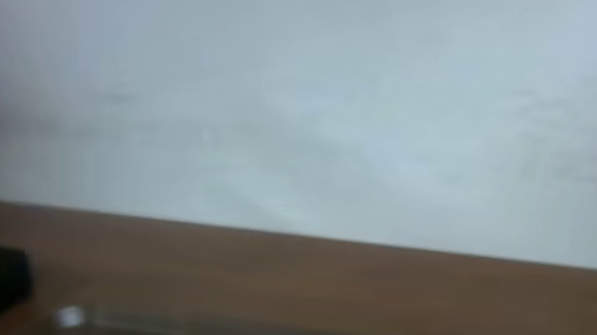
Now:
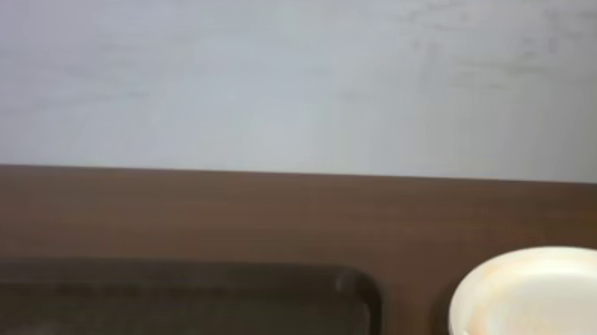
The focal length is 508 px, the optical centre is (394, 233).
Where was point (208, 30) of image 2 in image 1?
[334, 116]
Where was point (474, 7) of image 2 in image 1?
[584, 106]
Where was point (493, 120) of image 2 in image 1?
[595, 213]
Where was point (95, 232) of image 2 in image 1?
[219, 290]
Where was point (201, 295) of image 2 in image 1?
out of view
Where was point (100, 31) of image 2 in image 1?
[243, 113]
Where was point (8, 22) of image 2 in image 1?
[171, 102]
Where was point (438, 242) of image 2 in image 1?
[535, 332]
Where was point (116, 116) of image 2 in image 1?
[245, 184]
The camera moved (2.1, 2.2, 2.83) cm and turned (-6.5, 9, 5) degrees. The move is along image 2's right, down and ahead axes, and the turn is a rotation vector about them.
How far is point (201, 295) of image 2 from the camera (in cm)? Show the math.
In image 1: out of view, so can't triangulate
Estimated depth ~ 40.5 cm
